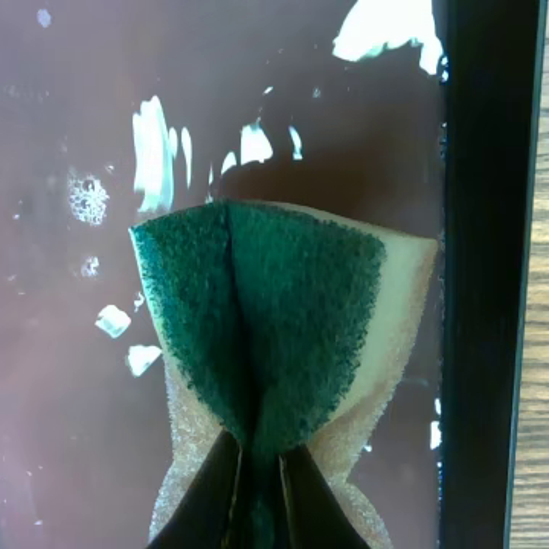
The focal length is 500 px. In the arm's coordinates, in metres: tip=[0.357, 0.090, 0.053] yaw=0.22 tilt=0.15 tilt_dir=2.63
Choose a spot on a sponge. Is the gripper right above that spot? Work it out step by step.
Sponge: pixel (284, 284)
Spot straight below the gripper: (256, 454)
Error right in the image ≈ 0.004 m
Error up in the image ≈ 0.032 m
Image right, in the arm's axes = (cos(yaw), sin(yaw)) = (cos(0.22), sin(0.22)) = (0.976, 0.218)
Image up, in the arm's axes = (-sin(yaw), cos(yaw)) = (-0.218, 0.976)
Move = error right × image right + error up × image up = 0.004 × (0.976, 0.218) + 0.032 × (-0.218, 0.976) = (-0.003, 0.032) m
New position = tip + move = (0.357, 0.090) + (-0.003, 0.032) = (0.354, 0.122) m
Length of the move = √((-0.003)² + 0.032²) = 0.032 m
Lined up (within 0.02 m)? 0.032 ≥ 0.02, so no
